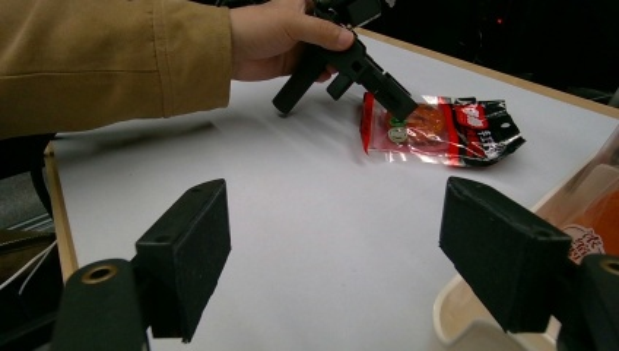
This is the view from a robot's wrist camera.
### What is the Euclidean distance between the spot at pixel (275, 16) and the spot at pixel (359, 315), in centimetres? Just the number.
26.0

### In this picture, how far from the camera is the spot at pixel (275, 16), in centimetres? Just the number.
29.3

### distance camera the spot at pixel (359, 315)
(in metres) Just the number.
0.193

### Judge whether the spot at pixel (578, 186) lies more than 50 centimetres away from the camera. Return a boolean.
false

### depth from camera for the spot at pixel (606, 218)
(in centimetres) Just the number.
15.9

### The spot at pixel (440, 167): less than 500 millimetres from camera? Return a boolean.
true

